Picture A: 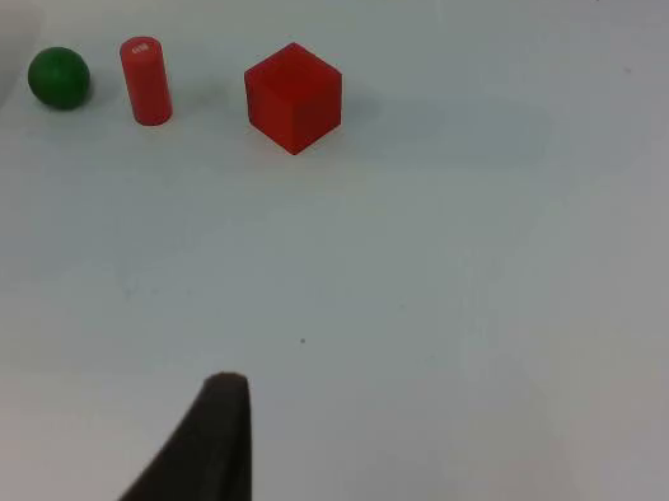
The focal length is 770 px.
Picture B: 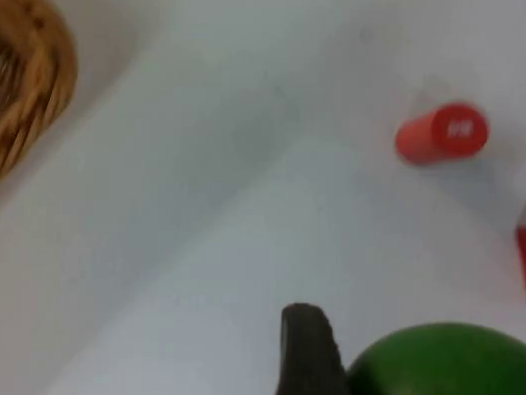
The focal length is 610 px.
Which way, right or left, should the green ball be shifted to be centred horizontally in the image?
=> left
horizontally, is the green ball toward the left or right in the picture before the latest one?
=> left
